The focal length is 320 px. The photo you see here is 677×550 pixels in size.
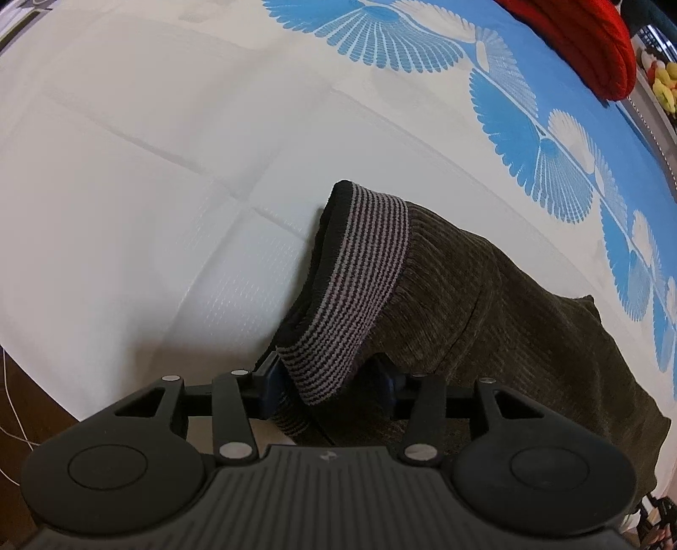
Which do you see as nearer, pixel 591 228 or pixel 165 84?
pixel 165 84

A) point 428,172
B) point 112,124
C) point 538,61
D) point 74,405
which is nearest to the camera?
point 74,405

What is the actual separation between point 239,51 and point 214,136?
0.356ft

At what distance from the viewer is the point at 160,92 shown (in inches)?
8.03

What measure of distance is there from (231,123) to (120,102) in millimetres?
108

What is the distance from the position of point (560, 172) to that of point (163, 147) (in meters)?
0.474

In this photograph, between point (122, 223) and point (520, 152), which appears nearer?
point (122, 223)

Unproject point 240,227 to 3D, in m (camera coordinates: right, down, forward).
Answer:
(-0.062, -0.038, 0.208)

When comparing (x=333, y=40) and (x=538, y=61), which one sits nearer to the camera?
(x=333, y=40)

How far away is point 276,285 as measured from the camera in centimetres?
20.9

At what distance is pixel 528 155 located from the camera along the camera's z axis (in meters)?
0.318

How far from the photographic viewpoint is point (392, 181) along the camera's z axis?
248 mm

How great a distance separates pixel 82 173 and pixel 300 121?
183 mm

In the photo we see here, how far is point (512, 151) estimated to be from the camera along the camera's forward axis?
12.08 inches

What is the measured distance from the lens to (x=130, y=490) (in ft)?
0.135

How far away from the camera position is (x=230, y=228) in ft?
0.675

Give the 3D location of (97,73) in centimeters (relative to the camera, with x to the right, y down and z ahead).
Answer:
(-22.2, -20.0, 18.8)

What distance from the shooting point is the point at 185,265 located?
0.193m

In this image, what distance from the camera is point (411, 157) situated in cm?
25.8

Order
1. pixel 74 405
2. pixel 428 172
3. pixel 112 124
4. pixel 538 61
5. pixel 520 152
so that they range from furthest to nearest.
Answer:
pixel 538 61 → pixel 520 152 → pixel 428 172 → pixel 112 124 → pixel 74 405

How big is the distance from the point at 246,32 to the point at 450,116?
0.231 metres

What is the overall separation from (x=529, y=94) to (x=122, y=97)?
536 mm

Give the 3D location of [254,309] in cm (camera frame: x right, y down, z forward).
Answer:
(-5.0, 1.7, 20.2)
